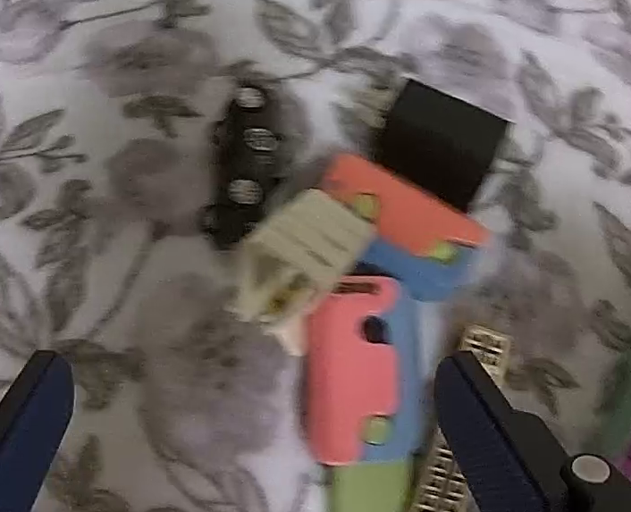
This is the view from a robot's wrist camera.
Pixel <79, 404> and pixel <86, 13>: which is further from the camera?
Pixel <86, 13>
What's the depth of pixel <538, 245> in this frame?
24.2 cm
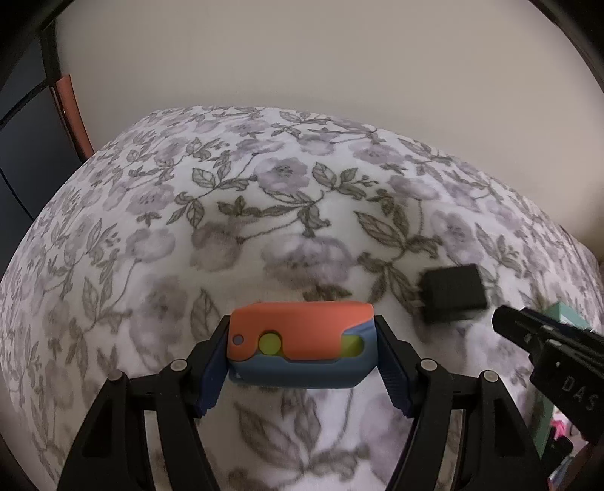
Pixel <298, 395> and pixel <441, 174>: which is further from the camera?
Pixel <441, 174>
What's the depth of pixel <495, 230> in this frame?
21.6 cm
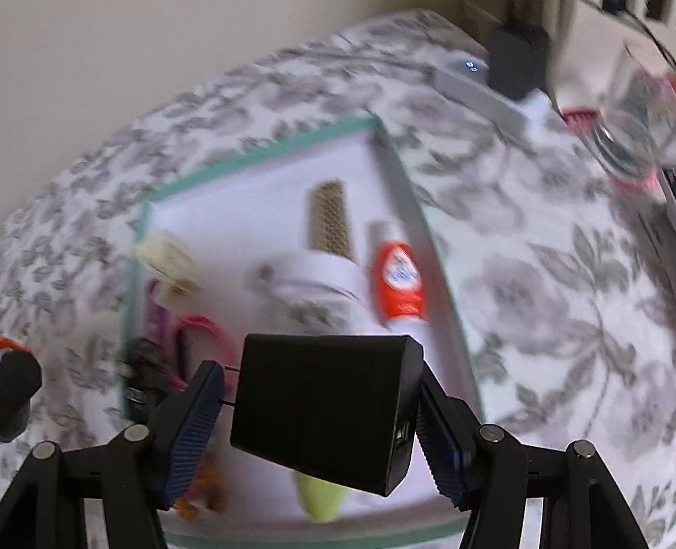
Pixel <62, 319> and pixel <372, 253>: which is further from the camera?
Pixel <62, 319>
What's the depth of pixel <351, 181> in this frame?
26.9 cm
